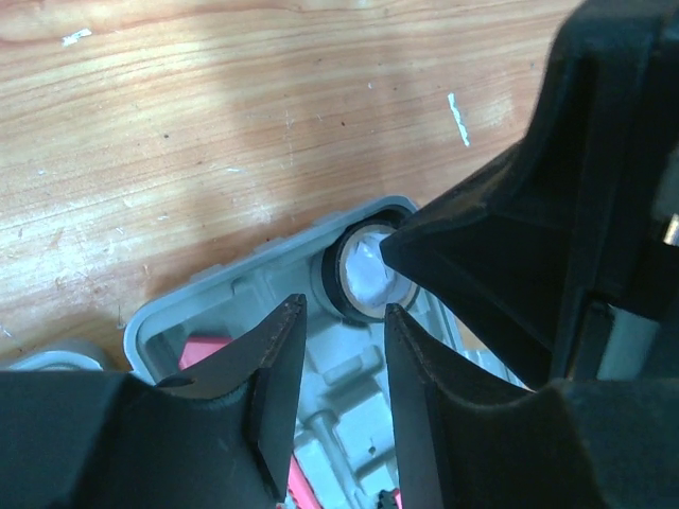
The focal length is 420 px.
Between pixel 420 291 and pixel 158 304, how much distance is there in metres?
0.109

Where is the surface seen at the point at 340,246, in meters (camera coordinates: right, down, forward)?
(-0.002, -0.005, 0.163)

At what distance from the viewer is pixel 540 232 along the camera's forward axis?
3.77 inches

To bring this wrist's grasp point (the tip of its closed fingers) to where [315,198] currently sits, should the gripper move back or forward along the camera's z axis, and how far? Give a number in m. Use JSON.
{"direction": "forward", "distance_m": 0.029}

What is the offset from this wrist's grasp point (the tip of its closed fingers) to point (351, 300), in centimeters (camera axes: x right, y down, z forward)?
(0.3, -0.2, 1.5)

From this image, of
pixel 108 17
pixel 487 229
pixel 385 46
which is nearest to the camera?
pixel 487 229

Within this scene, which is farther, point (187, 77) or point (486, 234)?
point (187, 77)

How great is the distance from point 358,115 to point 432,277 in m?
0.080

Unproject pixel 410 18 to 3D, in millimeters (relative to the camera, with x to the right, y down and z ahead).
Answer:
(28, -105, 179)

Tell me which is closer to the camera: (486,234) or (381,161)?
(486,234)

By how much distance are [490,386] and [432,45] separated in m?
0.163

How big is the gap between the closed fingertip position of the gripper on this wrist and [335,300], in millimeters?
18

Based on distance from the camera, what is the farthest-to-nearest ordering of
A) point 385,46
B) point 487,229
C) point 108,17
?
point 385,46 > point 108,17 > point 487,229

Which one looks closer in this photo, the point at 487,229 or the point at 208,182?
the point at 487,229

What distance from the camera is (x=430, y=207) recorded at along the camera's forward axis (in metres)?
0.147

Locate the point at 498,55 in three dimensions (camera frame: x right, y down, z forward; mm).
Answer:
(73, -98, 198)

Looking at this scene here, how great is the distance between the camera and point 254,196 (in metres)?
0.169

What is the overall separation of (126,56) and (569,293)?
0.519 feet

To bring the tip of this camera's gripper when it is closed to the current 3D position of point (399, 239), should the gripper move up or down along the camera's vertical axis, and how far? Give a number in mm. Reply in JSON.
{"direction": "up", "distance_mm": 25}

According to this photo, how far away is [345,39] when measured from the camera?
6.74 inches

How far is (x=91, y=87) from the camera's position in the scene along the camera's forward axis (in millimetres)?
143

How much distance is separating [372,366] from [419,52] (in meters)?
0.144

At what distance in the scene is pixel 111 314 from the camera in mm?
158

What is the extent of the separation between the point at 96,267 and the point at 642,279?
166mm

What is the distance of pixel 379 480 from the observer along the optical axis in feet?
0.651

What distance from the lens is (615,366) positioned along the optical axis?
86mm

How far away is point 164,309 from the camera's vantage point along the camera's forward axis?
0.143 m
